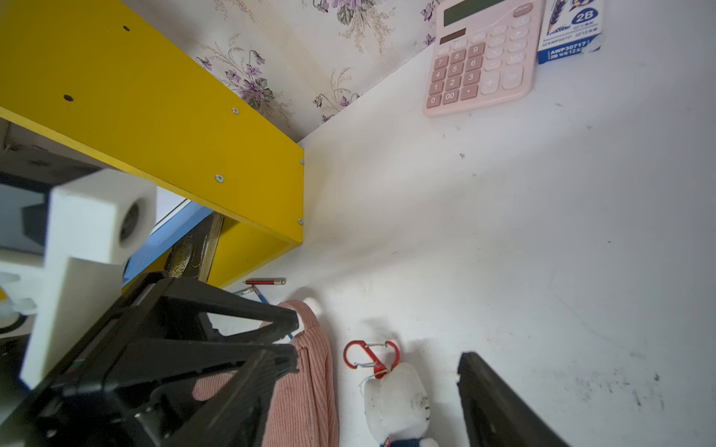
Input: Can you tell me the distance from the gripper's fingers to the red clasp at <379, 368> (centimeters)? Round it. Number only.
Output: 16
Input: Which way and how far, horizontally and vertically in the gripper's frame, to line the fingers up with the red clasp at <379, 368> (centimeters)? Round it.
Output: right by 2; down by 13
